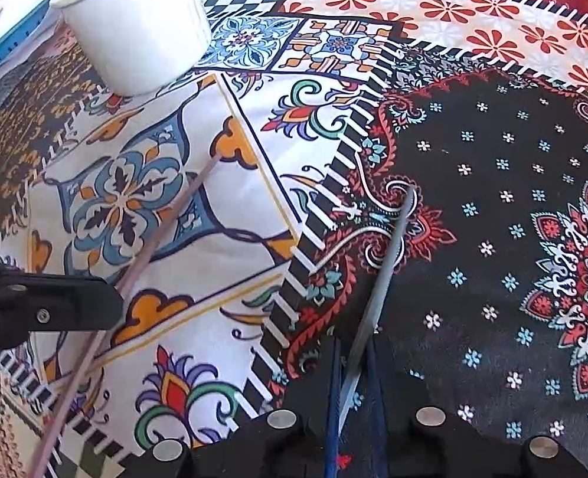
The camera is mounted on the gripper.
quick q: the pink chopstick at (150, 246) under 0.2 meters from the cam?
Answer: yes
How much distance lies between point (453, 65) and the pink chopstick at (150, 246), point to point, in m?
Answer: 0.192 meters
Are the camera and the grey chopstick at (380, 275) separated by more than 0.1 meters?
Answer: yes
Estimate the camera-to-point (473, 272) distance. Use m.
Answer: 0.128 meters
